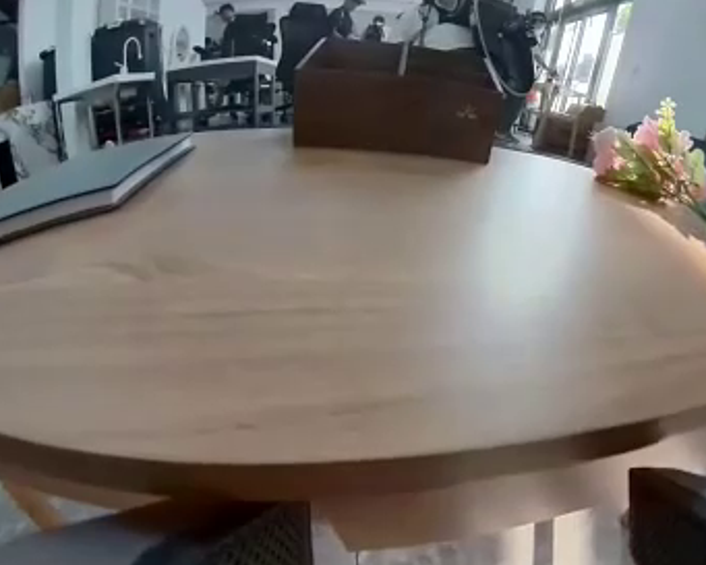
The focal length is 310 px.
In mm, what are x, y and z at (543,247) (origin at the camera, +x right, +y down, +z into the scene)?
(73, -16, 107)

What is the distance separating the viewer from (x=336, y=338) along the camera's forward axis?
0.067 meters

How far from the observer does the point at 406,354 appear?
61mm

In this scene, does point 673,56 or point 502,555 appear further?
point 673,56

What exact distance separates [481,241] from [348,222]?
0.052m

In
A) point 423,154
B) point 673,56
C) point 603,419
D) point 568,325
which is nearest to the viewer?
point 603,419

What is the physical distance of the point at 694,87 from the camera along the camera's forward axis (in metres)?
1.421

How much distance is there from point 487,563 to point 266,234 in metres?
0.477

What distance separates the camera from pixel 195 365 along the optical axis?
0.062 meters

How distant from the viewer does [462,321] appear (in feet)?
0.228

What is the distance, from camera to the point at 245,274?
92mm

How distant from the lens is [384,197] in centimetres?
15.6

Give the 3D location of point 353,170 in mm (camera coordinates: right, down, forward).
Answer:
(-2, -73, 207)

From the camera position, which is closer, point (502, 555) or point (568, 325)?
point (568, 325)

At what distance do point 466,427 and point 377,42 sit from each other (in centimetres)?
41.2

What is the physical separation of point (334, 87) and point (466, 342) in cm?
28.3

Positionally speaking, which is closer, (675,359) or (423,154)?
(675,359)

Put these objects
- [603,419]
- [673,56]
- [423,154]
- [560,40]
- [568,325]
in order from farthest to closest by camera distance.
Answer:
[560,40], [673,56], [423,154], [568,325], [603,419]

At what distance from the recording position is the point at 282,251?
0.104 metres

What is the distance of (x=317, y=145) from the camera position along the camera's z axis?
29.8cm

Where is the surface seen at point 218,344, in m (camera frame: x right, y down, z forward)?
(-0.029, 0.012, 0.067)

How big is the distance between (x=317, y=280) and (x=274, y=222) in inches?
1.94

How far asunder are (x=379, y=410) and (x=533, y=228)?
11.7cm
